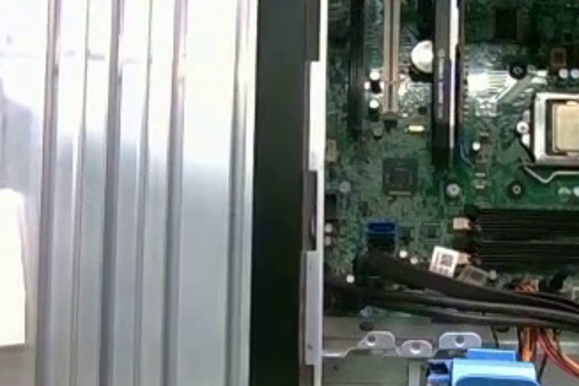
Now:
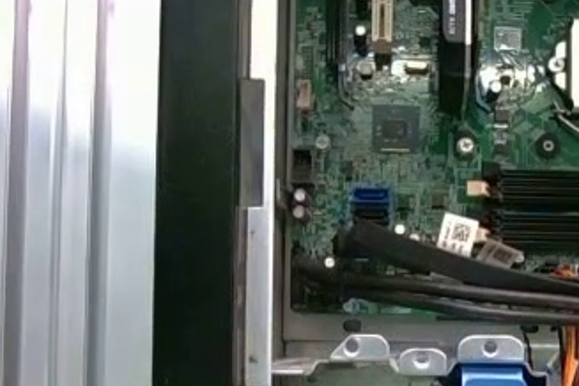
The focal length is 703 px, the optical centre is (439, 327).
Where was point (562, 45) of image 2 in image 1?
[527, 112]
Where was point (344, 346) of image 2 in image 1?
[366, 339]
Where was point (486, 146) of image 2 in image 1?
[468, 190]
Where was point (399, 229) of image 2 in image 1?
[402, 254]
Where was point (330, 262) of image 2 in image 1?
[350, 279]
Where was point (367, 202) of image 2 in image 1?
[379, 233]
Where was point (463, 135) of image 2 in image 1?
[451, 182]
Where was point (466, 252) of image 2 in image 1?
[450, 273]
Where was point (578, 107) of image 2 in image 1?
[539, 160]
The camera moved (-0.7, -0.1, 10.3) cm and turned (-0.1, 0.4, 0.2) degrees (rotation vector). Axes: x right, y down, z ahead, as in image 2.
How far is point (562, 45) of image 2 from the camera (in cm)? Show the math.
Match in image 1: (527, 112)
Lens distortion: small
Without the rotation = (527, 112) rotated by (0.1, -0.4, -0.2) degrees = (521, 111)
Disparity in y = 111 − 45 = 66 px
Pixels from centre = 111 − 327 = -216 px
Depth = (focal length × move down − pixels from centre × move ahead) / disparity = (703 × (-0.1) − (-216) × 10.3) / 66 = (-70.3 − (-2224.8)) / 66 = 2154.5 / 66 = 32.6 cm
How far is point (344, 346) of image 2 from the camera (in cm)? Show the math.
Match in image 1: (366, 339)
Lens distortion: small
Without the rotation = (366, 339) rotated by (0.1, -0.4, -0.2) degrees = (361, 338)
Disparity in x = 361 − 344 = 17 px
Pixels from centre = 361 − 439 = -78 px
Depth = (focal length × move right − pixels from centre × move ahead) / disparity = (703 × (-0.7) − (-78) × 10.3) / 17 = (-492.1 − (-803.4)) / 17 = 311.3 / 17 = 18.3 cm
